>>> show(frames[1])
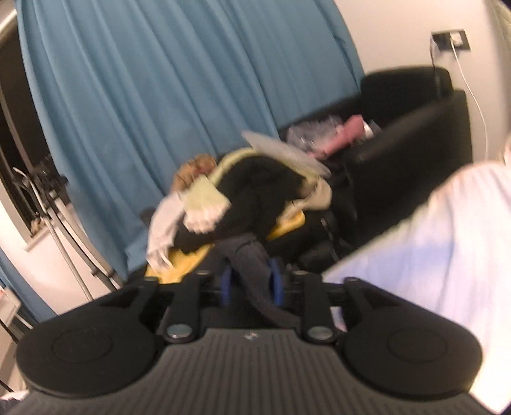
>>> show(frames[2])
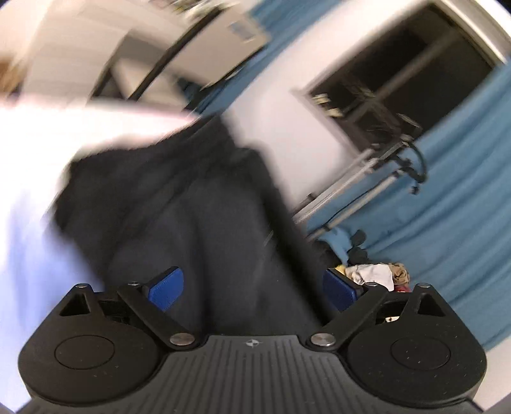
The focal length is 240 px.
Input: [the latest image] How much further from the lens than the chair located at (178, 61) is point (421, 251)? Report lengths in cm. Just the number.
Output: 41.4
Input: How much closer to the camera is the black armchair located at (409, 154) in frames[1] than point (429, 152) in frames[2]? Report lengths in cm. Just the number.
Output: 49.0
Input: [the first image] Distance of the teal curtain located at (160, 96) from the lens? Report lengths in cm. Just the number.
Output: 97.7
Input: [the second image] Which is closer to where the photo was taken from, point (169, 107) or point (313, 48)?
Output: point (169, 107)
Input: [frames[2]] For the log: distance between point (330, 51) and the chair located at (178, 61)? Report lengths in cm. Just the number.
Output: 105.9
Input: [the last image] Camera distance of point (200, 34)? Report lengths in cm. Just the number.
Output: 66.1
